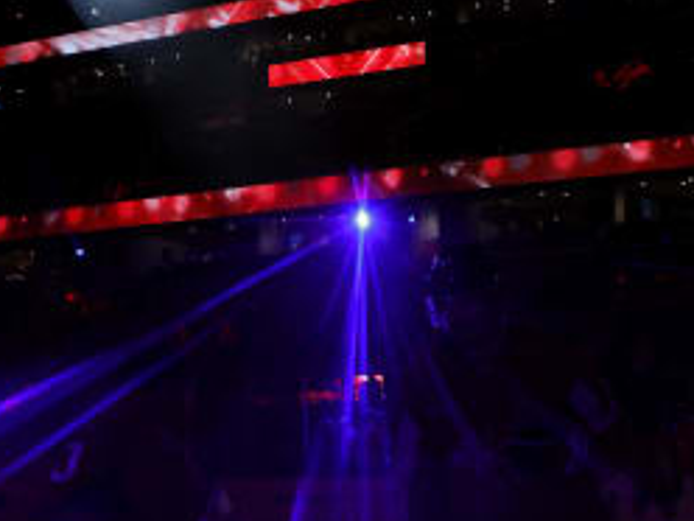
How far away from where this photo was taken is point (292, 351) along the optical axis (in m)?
5.31

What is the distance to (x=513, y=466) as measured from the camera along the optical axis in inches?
154

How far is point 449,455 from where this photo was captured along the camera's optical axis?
3.99 meters

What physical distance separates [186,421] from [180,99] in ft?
72.0

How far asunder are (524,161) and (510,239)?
5.84ft

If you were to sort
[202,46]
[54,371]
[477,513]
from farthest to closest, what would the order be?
[202,46]
[54,371]
[477,513]

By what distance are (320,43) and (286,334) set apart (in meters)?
20.8

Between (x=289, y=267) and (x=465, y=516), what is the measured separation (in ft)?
66.9

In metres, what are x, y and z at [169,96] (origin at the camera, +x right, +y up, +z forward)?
(-3.13, 2.88, 26.78)

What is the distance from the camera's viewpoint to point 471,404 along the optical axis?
3907 millimetres

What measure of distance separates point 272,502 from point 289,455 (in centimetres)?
250

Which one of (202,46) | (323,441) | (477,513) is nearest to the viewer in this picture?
(477,513)

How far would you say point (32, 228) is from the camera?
85.9 ft

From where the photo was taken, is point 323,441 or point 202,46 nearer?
point 323,441

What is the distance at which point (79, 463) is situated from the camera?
4953 mm

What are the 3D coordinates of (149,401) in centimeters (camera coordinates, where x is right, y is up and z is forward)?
(-66, -48, 505)

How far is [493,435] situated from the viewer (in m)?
3.90

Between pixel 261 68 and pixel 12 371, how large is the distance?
21581 mm

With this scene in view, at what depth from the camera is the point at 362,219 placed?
23.9 metres

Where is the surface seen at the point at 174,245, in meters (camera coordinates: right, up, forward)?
(-3.05, 0.26, 26.75)

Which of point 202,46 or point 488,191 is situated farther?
point 202,46

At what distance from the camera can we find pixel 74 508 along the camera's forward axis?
16.2 feet

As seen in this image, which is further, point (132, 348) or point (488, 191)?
point (488, 191)
